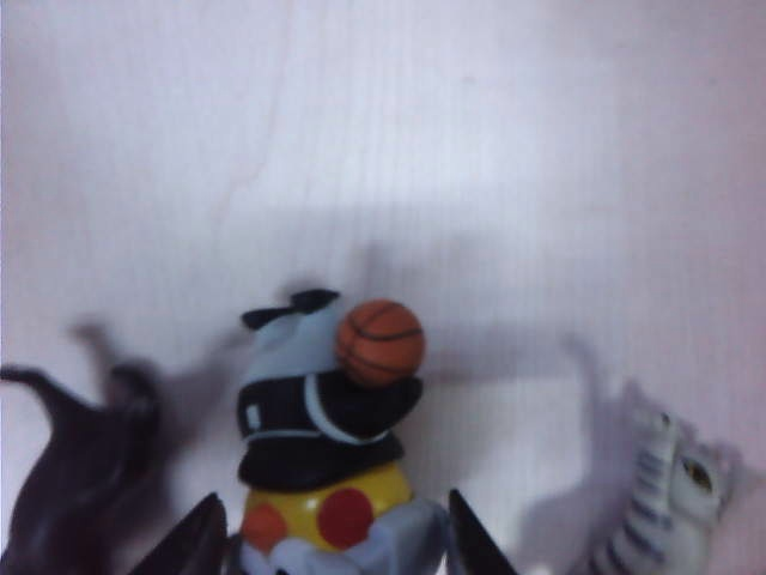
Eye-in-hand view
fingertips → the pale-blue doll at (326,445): 13 millimetres
